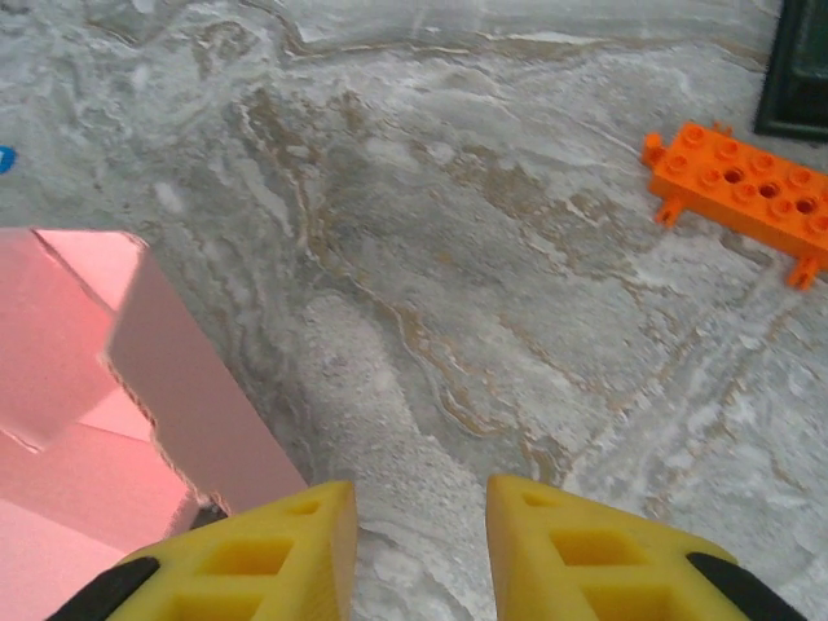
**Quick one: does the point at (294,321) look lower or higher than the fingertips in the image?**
Higher

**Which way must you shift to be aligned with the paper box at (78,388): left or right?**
Left

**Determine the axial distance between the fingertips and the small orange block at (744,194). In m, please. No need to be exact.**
~0.16 metres

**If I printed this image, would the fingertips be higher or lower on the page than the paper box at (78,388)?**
Lower

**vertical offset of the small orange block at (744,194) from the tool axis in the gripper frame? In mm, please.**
22 millimetres up

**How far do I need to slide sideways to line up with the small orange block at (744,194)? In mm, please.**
150 millimetres to the right

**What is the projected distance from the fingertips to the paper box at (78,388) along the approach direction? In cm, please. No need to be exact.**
~5 centimetres

